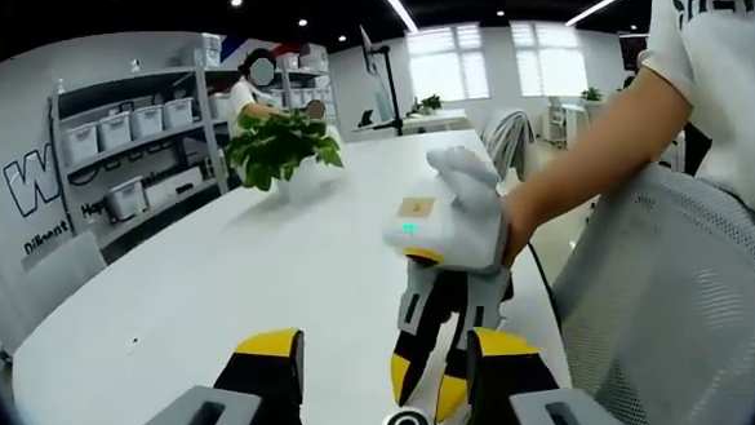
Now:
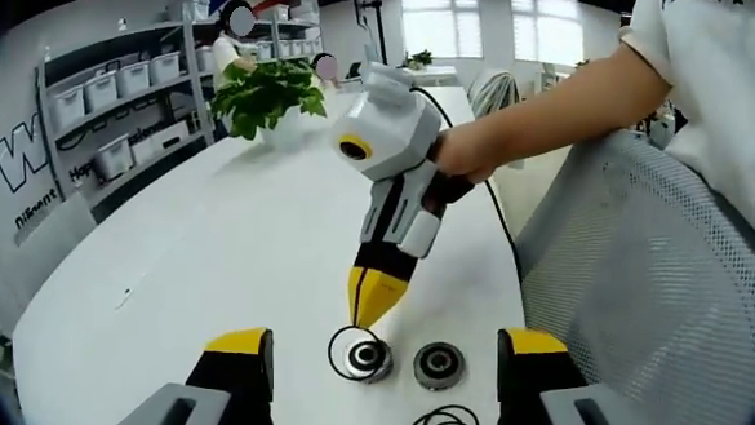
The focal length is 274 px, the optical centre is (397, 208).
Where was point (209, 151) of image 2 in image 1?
[223, 201]
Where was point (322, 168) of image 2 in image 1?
[342, 220]
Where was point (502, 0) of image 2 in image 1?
[504, 37]
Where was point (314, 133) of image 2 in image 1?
[330, 184]
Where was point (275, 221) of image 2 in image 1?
[295, 278]
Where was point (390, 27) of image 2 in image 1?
[399, 73]
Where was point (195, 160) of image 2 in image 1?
[208, 210]
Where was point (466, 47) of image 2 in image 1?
[473, 88]
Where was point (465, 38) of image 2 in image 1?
[471, 79]
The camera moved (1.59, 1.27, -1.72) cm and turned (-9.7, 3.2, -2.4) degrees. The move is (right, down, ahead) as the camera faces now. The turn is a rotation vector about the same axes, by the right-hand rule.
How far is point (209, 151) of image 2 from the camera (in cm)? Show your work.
In image 1: (223, 201)
Lens distortion: too large to triangulate
Depth by eye ≈ 96.5 cm
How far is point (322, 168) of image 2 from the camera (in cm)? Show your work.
In image 1: (342, 220)
Lens distortion: small
With the camera's turn undone = (342, 220) rotated by (9.7, -3.2, 2.4) degrees = (326, 171)
Disparity in x = 326 − 322 = 4 px, too small to triangulate
Depth by eye ≈ 61.8 cm
